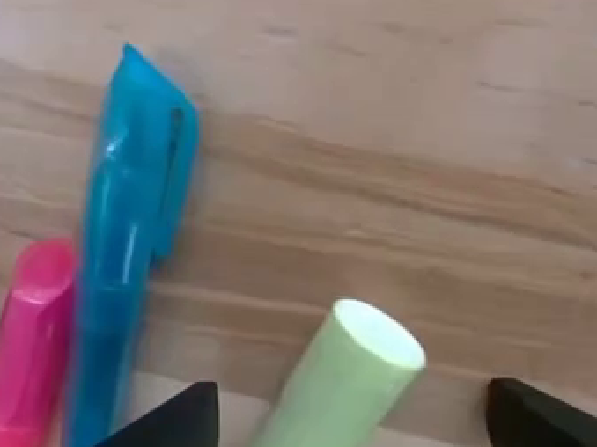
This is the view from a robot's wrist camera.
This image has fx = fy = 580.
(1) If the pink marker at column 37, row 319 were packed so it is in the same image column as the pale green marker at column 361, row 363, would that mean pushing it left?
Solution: no
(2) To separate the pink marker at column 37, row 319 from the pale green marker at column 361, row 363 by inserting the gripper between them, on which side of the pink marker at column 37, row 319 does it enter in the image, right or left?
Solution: right
